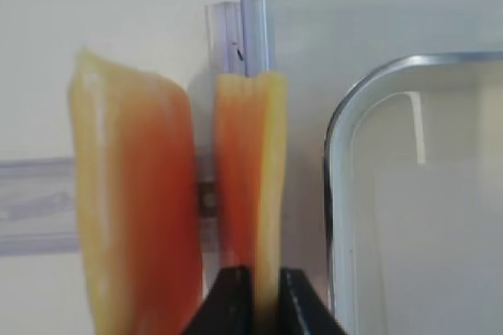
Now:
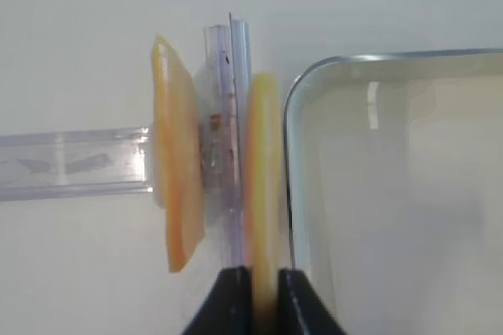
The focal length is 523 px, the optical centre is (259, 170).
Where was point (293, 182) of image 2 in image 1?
[337, 238]
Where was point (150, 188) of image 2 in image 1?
hidden
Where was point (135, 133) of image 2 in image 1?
hidden
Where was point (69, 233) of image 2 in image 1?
[19, 302]
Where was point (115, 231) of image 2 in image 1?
[82, 300]
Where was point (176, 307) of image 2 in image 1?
out of view
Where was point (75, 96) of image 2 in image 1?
[18, 110]
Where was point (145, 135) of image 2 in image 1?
hidden
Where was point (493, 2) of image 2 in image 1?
out of view
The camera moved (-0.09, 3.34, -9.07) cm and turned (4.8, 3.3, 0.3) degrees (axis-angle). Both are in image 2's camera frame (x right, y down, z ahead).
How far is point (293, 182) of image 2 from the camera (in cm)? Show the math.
Match in image 1: (337, 238)
Lens distortion: small
Corrected for the turn = (337, 238) rotated by (-4.8, -3.3, -0.3) degrees = (308, 282)
Disparity in y = 282 − 182 = 100 px
Pixels from centre = 282 − 170 = 112 px
Depth = (focal length × move down − pixels from centre × move ahead) / disparity = (523 × 3.34 − 112 × (-9.07)) / 100 = (1746.82 − (-1015.84)) / 100 = 2762.66 / 100 = 27.6 cm
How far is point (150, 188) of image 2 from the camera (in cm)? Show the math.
Match in image 1: hidden, so can't triangulate
Depth by eye ≈ 28.0 cm
